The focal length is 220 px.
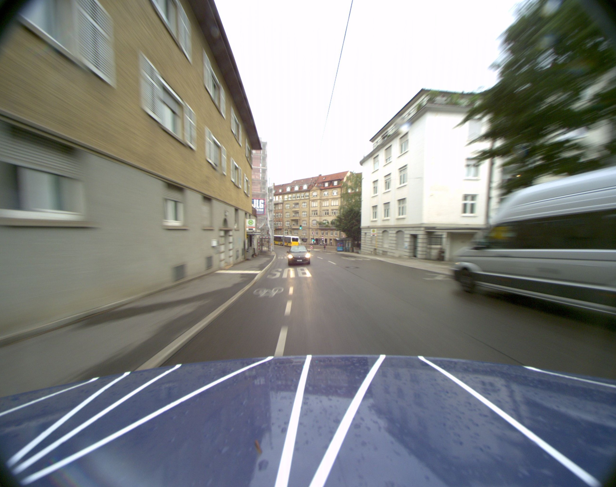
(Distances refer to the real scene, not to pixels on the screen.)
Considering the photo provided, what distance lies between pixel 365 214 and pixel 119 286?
105ft

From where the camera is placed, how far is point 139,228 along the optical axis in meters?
5.80

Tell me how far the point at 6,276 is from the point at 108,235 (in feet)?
5.89

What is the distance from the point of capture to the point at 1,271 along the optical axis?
10.2 feet

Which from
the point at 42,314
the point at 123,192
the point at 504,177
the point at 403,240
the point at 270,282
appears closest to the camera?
the point at 42,314

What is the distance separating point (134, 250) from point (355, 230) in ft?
123

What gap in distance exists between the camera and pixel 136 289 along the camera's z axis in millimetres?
5690

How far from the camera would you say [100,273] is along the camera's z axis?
4.66 meters

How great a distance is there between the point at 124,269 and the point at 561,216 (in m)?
9.72

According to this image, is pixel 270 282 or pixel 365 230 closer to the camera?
pixel 270 282

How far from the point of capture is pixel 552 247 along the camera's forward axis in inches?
176

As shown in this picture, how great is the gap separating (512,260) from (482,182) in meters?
19.4

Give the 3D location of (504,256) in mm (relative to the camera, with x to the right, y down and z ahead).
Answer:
(4998, 331, 5483)

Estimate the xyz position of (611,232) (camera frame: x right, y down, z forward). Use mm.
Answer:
(5178, -180, 3680)

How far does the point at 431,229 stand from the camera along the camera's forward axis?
19.1 metres

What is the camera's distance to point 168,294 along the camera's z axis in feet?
22.4

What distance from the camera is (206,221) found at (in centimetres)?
1040

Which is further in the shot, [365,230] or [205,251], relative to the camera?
[365,230]

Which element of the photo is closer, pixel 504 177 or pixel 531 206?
pixel 531 206

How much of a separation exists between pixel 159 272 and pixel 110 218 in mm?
2222

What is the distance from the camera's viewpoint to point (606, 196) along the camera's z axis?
380 centimetres

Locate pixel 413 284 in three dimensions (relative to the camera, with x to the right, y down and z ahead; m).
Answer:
(10.42, 4.07, 21.30)

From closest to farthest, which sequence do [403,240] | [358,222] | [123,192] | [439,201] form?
1. [123,192]
2. [439,201]
3. [403,240]
4. [358,222]
